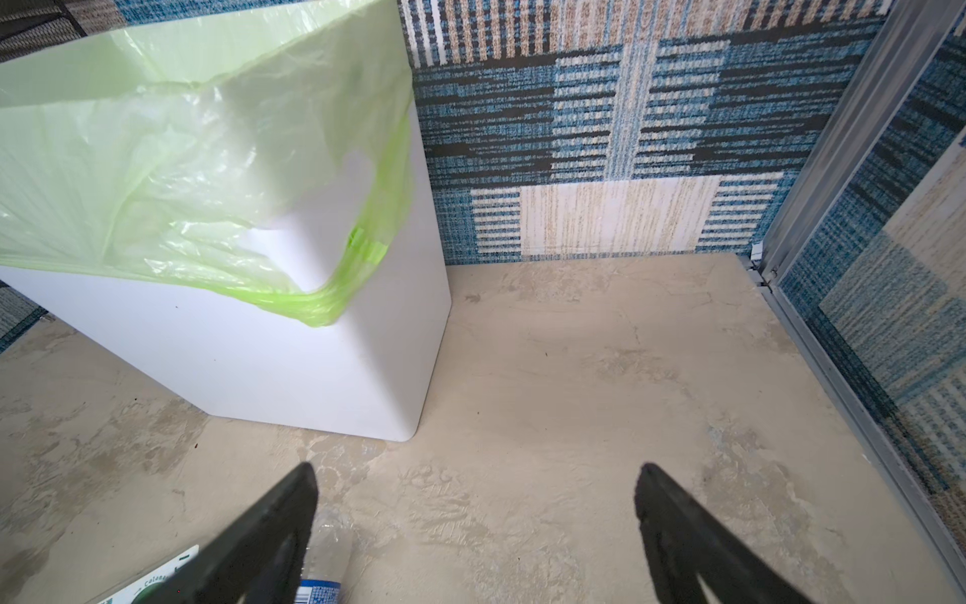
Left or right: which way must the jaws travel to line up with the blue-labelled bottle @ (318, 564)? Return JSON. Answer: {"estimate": "left"}
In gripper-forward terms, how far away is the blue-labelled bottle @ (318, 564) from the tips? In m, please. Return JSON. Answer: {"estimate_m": 0.105}
